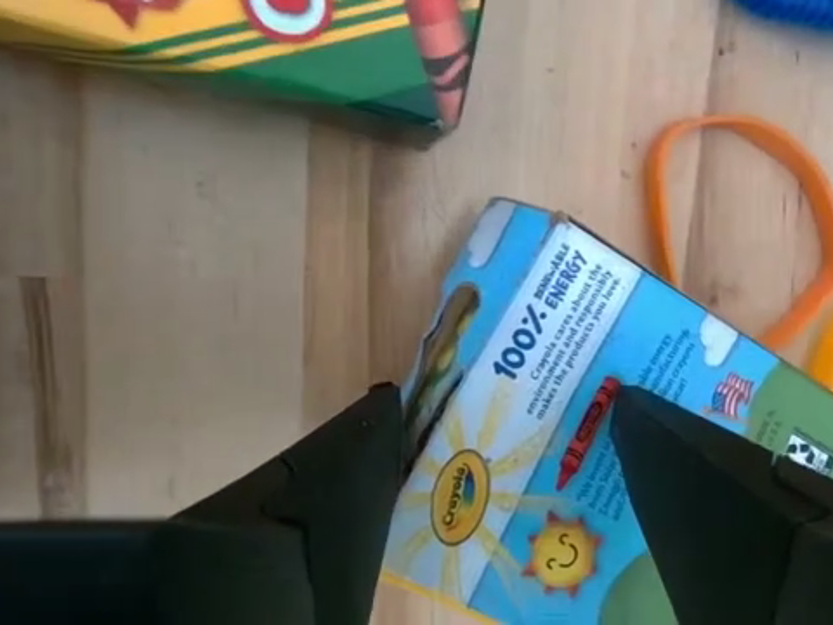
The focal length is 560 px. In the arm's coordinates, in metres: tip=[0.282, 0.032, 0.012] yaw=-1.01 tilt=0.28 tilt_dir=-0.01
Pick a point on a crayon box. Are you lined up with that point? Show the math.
Crayon box: at (592, 393)
Spot straight below the gripper: (512, 415)
Error right in the image ≈ 0.013 m
Error up in the image ≈ 0.005 m
Image right, in the arm's axes = (cos(yaw), sin(yaw)) = (cos(-1.01), sin(-1.01)) = (0.532, -0.847)
Image up, in the arm's axes = (-sin(yaw), cos(yaw)) = (0.847, 0.532)
Move = error right · image right + error up · image up = 0.013 · (0.532, -0.847) + 0.005 · (0.847, 0.532) = (0.011, -0.008) m
Goal = tip + move = (0.282, 0.032) + (0.011, -0.008) = (0.293, 0.024) m
Length of the move = √(0.011² + (-0.008)²) = 0.014 m
Lined up (within 0.02 m)? 0.014 < 0.02, so yes
